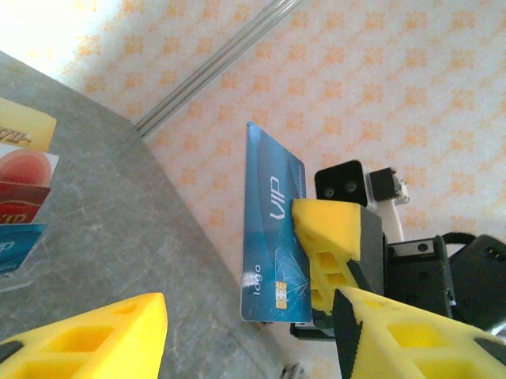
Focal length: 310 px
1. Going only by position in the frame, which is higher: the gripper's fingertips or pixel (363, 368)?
In the frame, the gripper's fingertips appear higher than pixel (363, 368).
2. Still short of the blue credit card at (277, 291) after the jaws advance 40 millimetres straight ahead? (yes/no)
no
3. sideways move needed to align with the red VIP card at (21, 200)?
193 millimetres to the left, more or less.
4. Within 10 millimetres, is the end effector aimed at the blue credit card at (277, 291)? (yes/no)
no
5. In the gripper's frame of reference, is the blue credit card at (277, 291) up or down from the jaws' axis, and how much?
Go 22 millimetres down.
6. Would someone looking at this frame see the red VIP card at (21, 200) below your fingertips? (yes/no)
No.
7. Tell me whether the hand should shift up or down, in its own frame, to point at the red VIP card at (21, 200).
Go down.
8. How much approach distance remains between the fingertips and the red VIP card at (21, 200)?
Looks like 155 millimetres.
